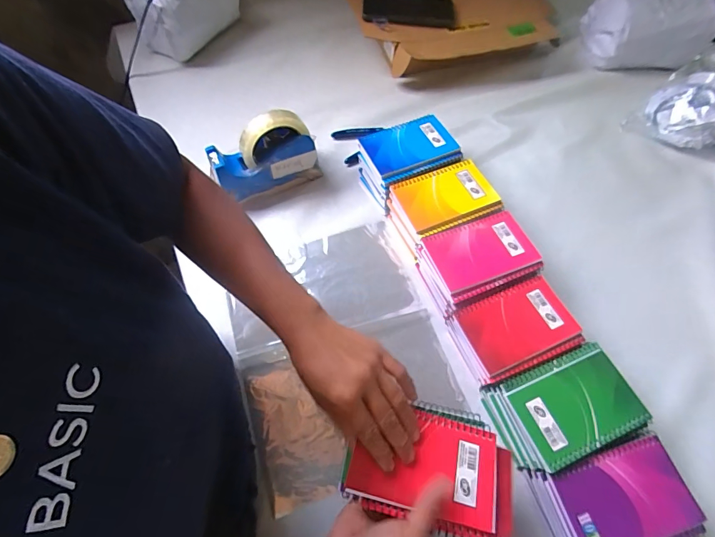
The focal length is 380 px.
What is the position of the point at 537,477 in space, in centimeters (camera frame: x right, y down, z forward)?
(19.0, 22.1, 40.2)

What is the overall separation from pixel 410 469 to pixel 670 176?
2.061ft

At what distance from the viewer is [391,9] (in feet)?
2.330

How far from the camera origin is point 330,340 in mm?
335

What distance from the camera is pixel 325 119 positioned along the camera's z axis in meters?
0.672

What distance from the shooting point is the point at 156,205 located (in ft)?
1.006

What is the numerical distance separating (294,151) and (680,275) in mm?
578

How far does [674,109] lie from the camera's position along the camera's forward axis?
0.644 meters

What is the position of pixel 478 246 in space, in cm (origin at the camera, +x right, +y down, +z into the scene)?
(15.7, -2.8, 49.2)

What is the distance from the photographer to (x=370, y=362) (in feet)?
1.080

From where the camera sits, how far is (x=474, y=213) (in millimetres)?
514

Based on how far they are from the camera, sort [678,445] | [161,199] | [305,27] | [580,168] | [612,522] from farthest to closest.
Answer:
[305,27] → [580,168] → [678,445] → [612,522] → [161,199]

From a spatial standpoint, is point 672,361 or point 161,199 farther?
point 672,361

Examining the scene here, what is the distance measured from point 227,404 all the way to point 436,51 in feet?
2.182

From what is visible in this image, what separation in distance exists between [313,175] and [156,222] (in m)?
0.326

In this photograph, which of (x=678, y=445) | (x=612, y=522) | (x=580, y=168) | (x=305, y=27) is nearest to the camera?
(x=612, y=522)

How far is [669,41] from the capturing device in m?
0.691

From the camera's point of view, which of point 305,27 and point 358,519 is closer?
point 358,519

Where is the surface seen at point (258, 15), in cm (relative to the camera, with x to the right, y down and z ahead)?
(-21.5, -54.4, 81.0)

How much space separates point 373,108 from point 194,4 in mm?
378

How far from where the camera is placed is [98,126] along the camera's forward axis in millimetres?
247

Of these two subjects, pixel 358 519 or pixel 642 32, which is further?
pixel 642 32

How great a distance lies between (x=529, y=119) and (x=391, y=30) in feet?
0.961
